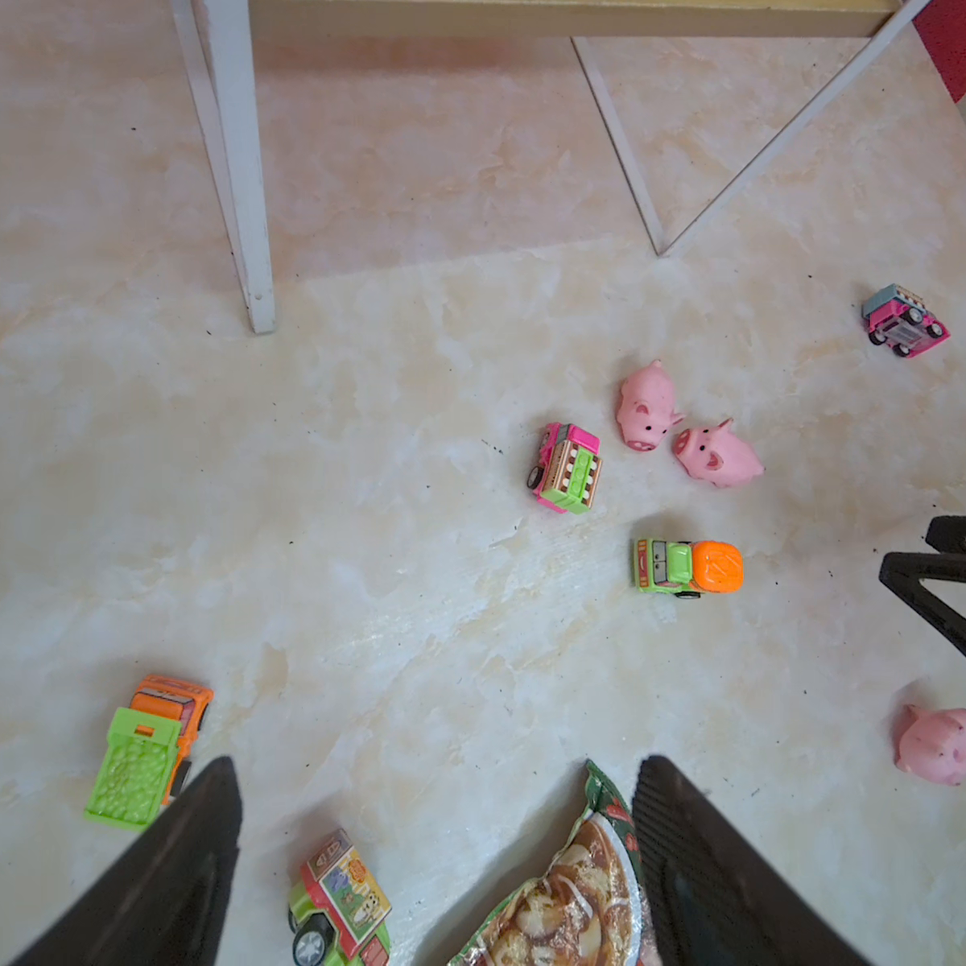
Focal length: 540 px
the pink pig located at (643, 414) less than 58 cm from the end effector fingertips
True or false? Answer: True
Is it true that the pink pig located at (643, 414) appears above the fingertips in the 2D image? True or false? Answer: True
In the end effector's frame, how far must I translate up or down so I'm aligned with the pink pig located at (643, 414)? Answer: Down 2.8 cm
